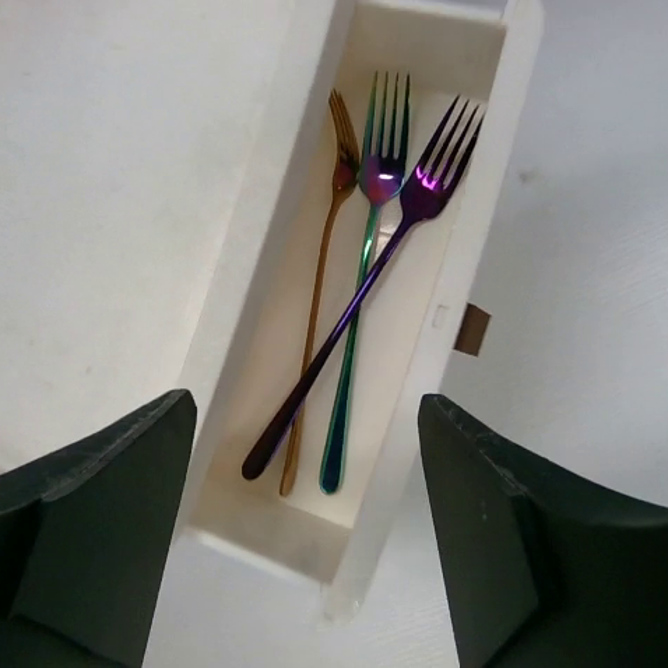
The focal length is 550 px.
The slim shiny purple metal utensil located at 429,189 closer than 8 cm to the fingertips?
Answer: No
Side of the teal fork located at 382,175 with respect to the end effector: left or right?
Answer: Right
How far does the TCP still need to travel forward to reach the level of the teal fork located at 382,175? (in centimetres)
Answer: 14.9 cm
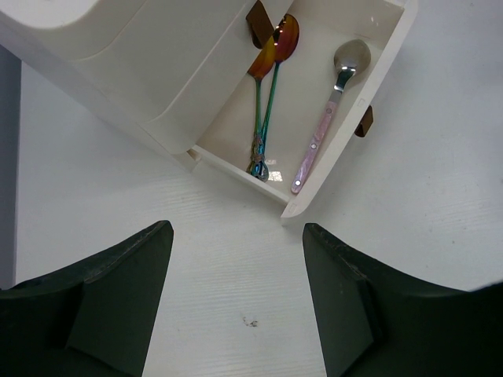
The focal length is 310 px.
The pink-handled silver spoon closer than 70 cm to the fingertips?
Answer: Yes
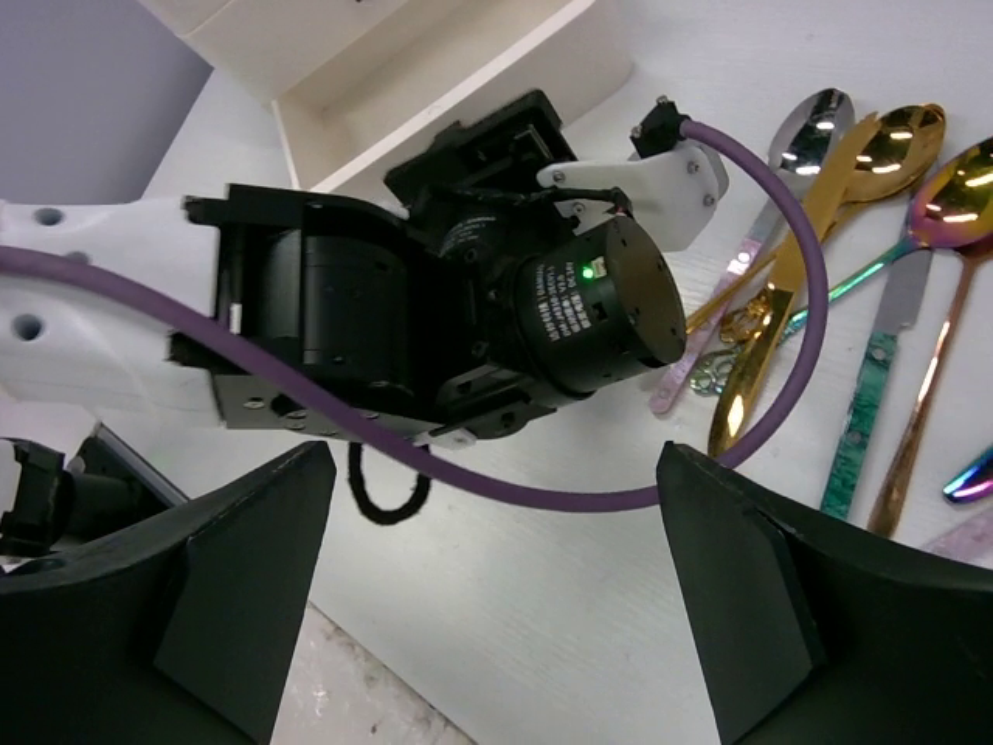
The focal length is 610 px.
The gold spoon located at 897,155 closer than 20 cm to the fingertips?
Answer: No
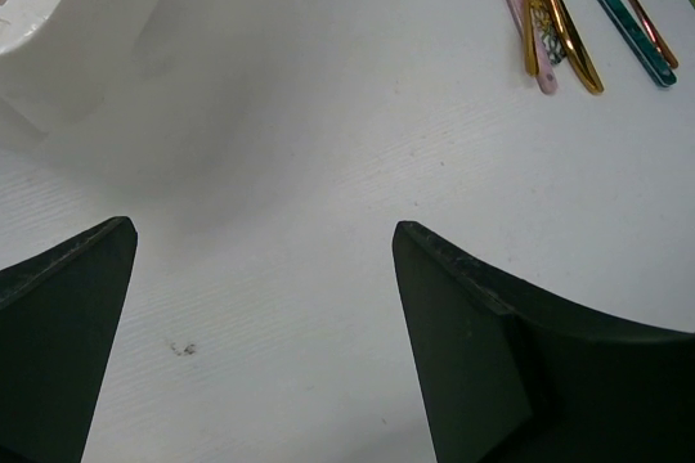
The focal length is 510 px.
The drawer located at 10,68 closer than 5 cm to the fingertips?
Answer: No
